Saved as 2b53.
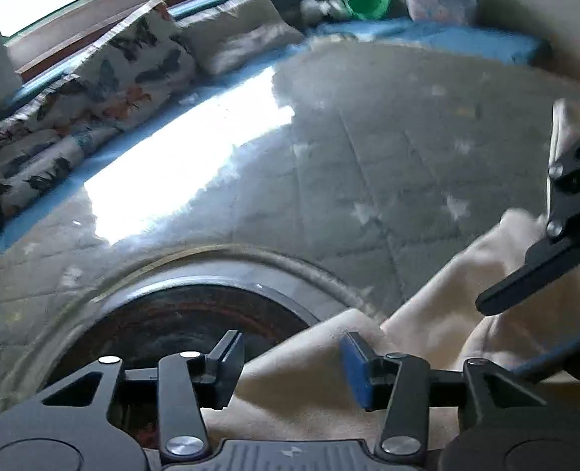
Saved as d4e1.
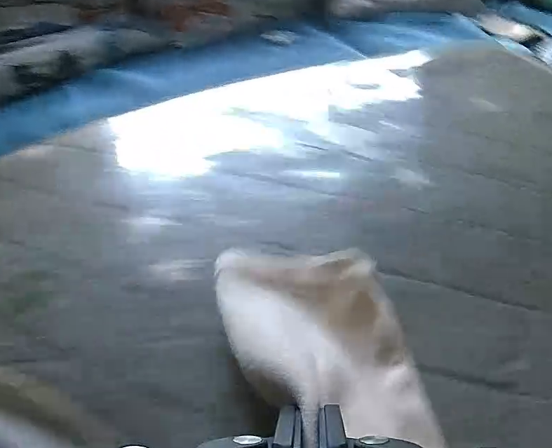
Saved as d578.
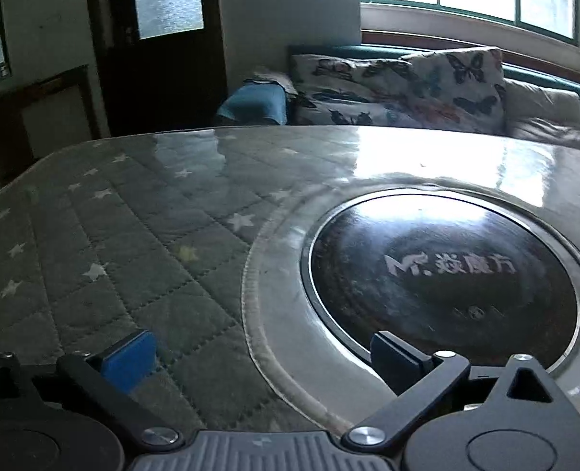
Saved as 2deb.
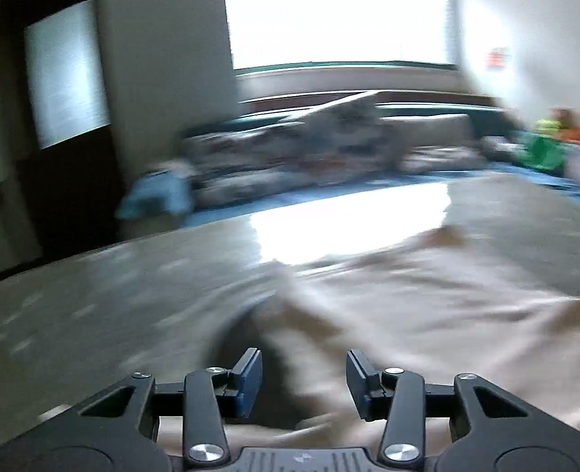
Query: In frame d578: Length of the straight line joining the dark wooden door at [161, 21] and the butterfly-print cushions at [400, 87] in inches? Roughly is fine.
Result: 64 inches
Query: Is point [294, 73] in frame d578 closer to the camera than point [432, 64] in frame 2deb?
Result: yes
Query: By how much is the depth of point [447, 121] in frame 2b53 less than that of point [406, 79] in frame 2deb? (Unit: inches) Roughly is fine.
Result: 86 inches
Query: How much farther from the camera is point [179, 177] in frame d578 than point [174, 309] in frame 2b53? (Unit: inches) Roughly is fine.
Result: 6 inches
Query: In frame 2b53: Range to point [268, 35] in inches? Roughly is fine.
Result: 67 inches
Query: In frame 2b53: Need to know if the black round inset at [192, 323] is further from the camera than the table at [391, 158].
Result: no
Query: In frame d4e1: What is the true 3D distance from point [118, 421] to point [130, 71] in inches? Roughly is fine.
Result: 50 inches
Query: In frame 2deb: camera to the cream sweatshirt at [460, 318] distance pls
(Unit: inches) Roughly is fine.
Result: 10 inches
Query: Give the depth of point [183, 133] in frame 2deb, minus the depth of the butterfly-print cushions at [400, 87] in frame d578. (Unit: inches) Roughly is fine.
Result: 10 inches
